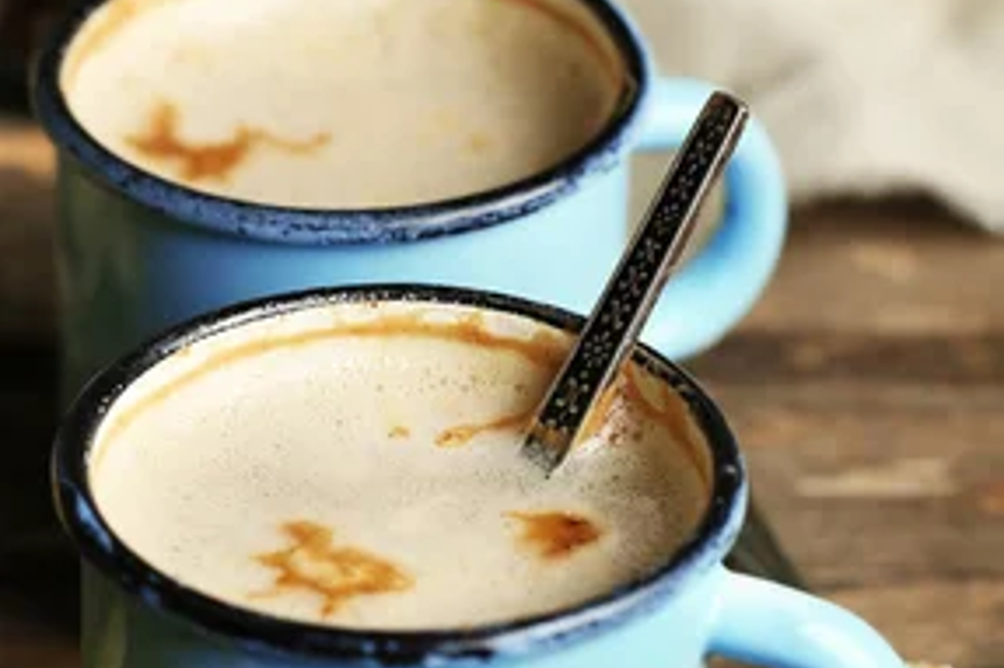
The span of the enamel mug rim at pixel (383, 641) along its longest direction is 8.2 cm.
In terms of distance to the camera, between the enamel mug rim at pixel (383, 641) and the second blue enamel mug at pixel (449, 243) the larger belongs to the second blue enamel mug.
